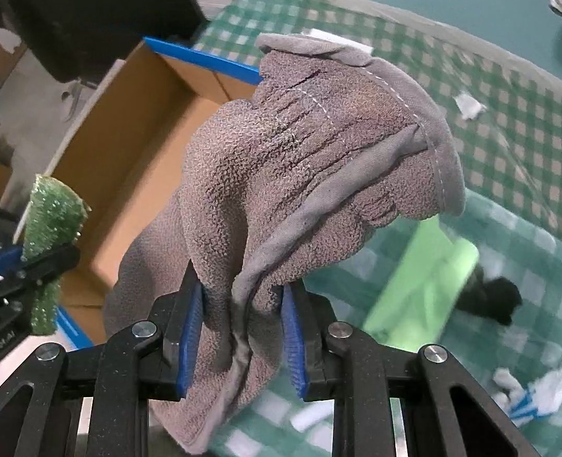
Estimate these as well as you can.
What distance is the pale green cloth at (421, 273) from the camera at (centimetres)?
30.1 centimetres.
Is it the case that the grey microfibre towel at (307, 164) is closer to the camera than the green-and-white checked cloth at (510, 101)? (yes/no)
Yes.
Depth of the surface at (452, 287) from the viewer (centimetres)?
25.5 centimetres.
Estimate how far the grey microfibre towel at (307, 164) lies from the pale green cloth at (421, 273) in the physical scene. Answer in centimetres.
25.9 centimetres.
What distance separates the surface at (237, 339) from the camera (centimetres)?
11.4 centimetres.
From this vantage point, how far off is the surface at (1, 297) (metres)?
0.116 metres.
